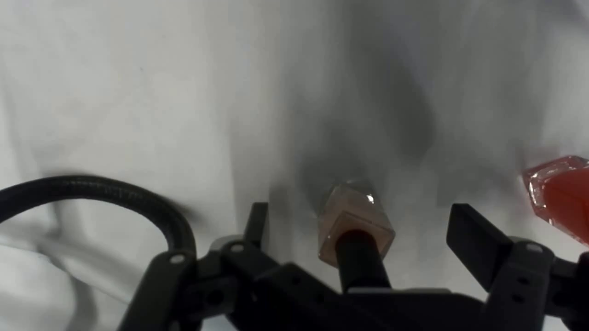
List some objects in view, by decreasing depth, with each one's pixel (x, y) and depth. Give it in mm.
- red plastic bottle: [558, 189], 159 mm
- clear plastic bottle: [346, 207], 155 mm

